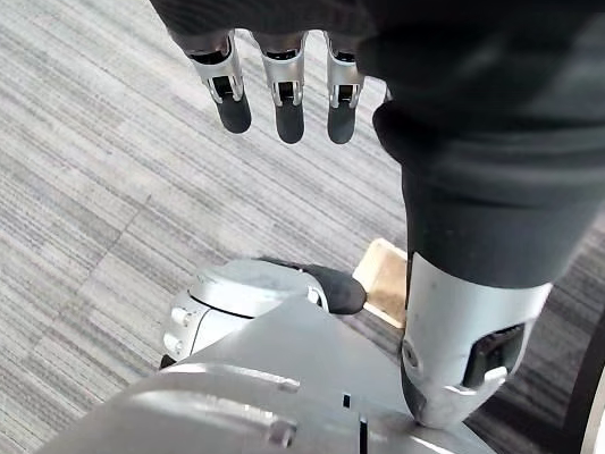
From the viewpoint of this photo, the spot at pixel column 358, row 31 is 79 millimeters away.
The spot at pixel column 551, row 358 is at a depth of 523 millimeters.
Along the camera's viewing axis, the spot at pixel column 206, row 202 is 580 millimeters out.
Weighing the spot at pixel column 455, row 438 against the spot at pixel column 170, row 247 for camera distance, the nearer is the spot at pixel column 455, row 438.
The vector from the spot at pixel column 358, row 31 to the spot at pixel column 170, row 247 has a length of 548 millimeters.
The photo places the spot at pixel column 182, row 288 at a depth of 561 millimeters.
The z-distance from the camera to the spot at pixel column 345, row 277 is 533 millimeters.
The distance of the spot at pixel column 551, row 358 from the spot at pixel column 455, row 438 is about 563 millimeters.
